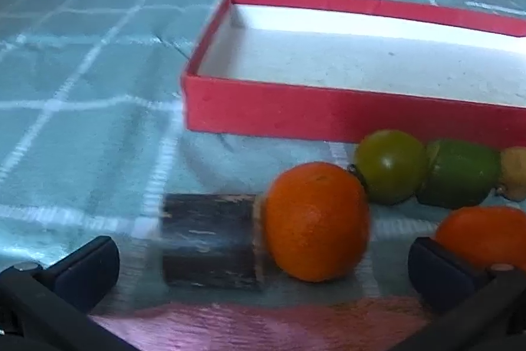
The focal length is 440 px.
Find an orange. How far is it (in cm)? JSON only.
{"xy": [316, 216], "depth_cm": 14.3}
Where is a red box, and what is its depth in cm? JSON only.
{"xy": [316, 102], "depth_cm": 22.4}
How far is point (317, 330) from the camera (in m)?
0.13
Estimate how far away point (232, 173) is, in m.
0.22
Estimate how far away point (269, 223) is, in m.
0.15
